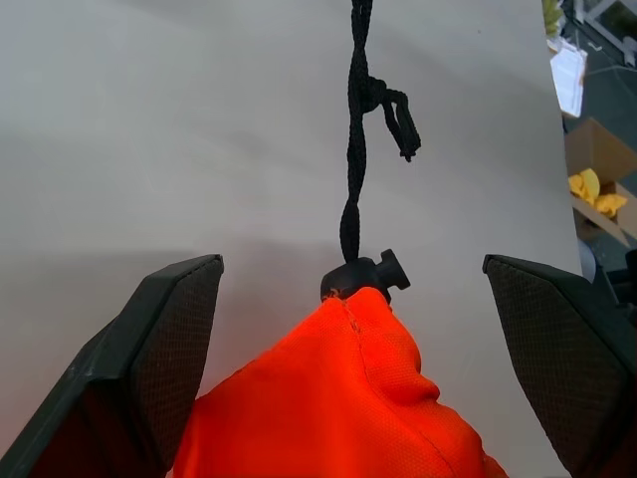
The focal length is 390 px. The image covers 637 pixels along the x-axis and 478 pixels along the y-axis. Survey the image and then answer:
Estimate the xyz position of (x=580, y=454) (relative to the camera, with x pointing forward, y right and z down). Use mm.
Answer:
(67, 46, 37)

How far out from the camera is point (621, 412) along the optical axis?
2.32 inches

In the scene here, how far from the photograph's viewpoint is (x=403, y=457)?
7.1 cm

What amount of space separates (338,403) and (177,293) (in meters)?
0.039

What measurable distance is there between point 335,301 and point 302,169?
0.223 feet

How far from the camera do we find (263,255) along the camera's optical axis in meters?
0.124

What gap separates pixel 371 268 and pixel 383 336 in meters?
0.018

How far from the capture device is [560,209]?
21.1 cm

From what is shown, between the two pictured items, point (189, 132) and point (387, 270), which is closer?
point (387, 270)

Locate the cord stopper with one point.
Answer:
(362, 277)

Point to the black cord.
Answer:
(354, 149)

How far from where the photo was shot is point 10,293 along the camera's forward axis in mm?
93

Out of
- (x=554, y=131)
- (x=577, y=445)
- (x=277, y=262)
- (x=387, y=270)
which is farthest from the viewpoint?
(x=554, y=131)

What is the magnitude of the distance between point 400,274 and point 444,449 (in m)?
0.037

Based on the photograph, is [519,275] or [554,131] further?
[554,131]

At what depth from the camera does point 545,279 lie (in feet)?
0.254

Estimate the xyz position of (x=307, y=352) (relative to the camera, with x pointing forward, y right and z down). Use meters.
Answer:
(0.085, -0.003, 0.024)

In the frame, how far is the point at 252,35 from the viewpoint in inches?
6.28

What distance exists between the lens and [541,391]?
79 millimetres
